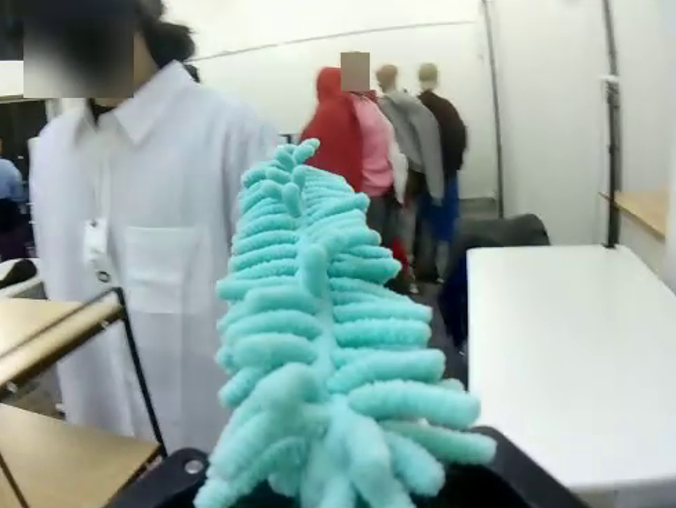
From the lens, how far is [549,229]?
353.9 centimetres

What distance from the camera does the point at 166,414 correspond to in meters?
0.74

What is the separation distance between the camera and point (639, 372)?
32.31 inches

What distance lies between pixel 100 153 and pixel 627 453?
0.92 m

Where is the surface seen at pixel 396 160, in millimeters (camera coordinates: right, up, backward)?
(295, 462, -2442)

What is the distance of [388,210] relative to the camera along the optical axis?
2475mm

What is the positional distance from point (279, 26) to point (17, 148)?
485.9 centimetres

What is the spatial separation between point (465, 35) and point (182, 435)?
516.2 cm

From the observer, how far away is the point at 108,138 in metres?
0.68

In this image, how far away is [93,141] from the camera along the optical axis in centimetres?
68.9

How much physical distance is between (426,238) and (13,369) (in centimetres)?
326.5

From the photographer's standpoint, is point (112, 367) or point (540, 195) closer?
point (112, 367)

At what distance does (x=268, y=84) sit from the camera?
5.35 meters

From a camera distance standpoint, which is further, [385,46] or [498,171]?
[385,46]

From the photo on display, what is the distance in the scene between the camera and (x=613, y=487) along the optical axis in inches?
22.64

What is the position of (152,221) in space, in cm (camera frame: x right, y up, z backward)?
(-26.7, 4.6, -68.2)

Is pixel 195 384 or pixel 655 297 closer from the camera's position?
pixel 195 384
